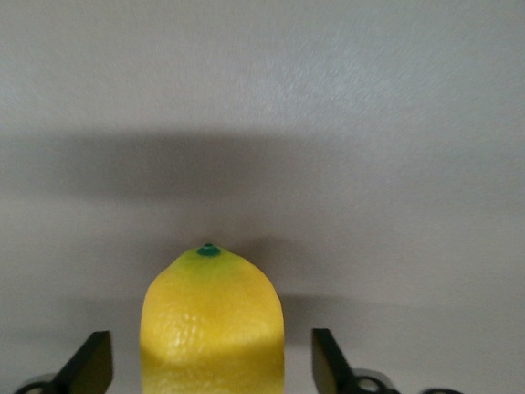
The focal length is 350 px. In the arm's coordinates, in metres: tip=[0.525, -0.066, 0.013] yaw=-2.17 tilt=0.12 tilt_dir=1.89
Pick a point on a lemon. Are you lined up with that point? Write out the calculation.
Lemon: pixel (212, 340)
Going straight down, the gripper lands at: (211, 337)
Gap right in the image: about 0.006 m
Gap up in the image: about 0.026 m
Image right, in the arm's axes = (cos(yaw), sin(yaw)) = (cos(-2.17), sin(-2.17)) = (-0.564, -0.826)
Image up, in the arm's axes = (-sin(yaw), cos(yaw)) = (0.826, -0.564)
Move = gap right * image right + gap up * image up = 0.006 * (-0.564, -0.826) + 0.026 * (0.826, -0.564) = (0.018, -0.020) m
New position = tip + move = (0.525, -0.066) + (0.018, -0.020) = (0.543, -0.086) m
Distance to move = sqrt(0.018^2 + (-0.020)^2) = 0.027 m
Lined up (within 0.02 m)? 0.027 >= 0.02, so no
